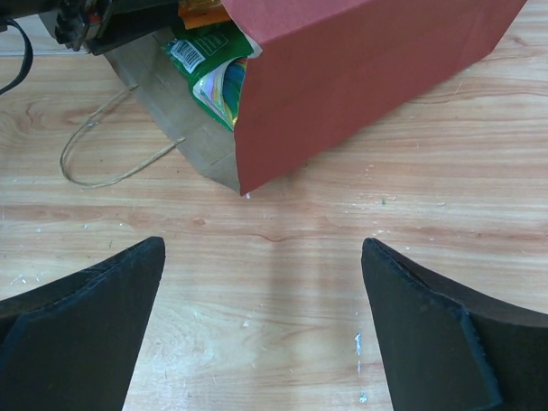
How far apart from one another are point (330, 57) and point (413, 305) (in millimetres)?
124

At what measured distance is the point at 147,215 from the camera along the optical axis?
279 mm

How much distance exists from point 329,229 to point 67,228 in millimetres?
209

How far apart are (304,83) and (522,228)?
19.8cm

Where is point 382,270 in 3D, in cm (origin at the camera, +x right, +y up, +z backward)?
(3.8, -2.3, -12.3)

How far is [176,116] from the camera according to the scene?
0.998ft

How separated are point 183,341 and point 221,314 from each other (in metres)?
0.031

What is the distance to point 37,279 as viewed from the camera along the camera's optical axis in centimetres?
26.8

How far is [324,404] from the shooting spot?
222 millimetres

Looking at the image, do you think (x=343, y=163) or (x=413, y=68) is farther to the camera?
(x=343, y=163)

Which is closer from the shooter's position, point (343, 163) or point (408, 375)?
point (408, 375)

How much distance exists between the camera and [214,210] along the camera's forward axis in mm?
276

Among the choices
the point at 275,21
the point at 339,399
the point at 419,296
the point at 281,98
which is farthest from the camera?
the point at 339,399

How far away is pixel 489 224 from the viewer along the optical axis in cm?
25.4

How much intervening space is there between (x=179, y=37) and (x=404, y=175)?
0.223m

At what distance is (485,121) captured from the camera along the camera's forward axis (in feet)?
0.933

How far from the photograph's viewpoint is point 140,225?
0.277 meters

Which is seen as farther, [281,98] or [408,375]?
[281,98]

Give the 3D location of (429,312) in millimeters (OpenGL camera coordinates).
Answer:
(38, -26, -86)

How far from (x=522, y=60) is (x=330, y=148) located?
0.627 feet

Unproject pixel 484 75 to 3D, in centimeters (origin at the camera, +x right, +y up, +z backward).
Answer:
(18.4, 11.3, -30.1)

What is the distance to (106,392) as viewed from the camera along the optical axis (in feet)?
0.333

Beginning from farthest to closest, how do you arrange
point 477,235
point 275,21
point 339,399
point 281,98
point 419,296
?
point 477,235 > point 339,399 > point 281,98 > point 275,21 > point 419,296
